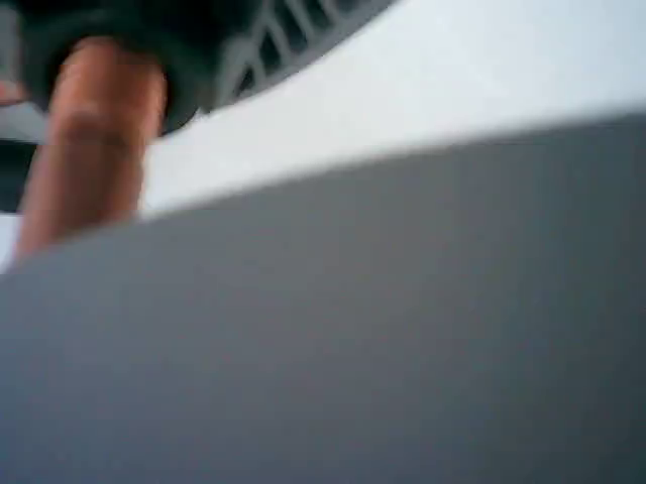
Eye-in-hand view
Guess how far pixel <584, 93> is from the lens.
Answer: Pixel <584, 93> sits about 36.8 cm away.
